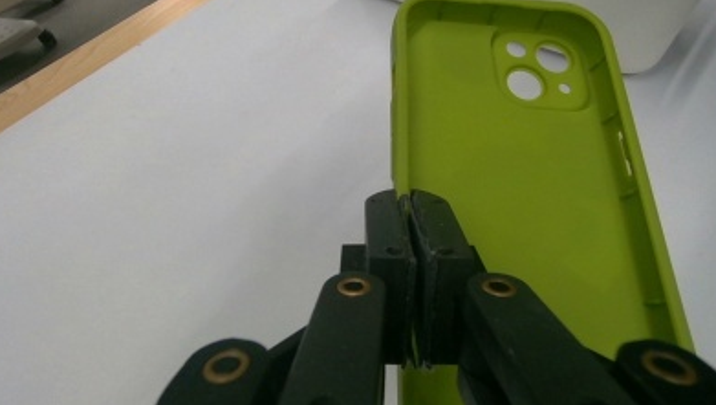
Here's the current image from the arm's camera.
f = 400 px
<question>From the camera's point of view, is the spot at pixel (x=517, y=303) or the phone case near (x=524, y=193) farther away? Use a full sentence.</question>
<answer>Between the phone case near (x=524, y=193) and the spot at pixel (x=517, y=303), the object deeper in the scene is the phone case near (x=524, y=193).</answer>
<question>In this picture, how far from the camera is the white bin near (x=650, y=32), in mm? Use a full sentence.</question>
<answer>From where the picture was taken, the white bin near (x=650, y=32) is about 240 mm away.</answer>
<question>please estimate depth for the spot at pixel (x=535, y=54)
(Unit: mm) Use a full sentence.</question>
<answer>Along the camera's viewing axis, the spot at pixel (x=535, y=54) is 133 mm out.</answer>
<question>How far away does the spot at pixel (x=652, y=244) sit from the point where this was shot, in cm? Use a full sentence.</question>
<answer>The depth of the spot at pixel (x=652, y=244) is 9.5 cm.</answer>
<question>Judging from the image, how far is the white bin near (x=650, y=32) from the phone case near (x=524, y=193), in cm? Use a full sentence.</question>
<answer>Taking depth into account, the white bin near (x=650, y=32) and the phone case near (x=524, y=193) are 21.7 cm apart.</answer>
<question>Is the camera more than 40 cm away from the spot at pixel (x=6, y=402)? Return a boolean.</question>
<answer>false</answer>
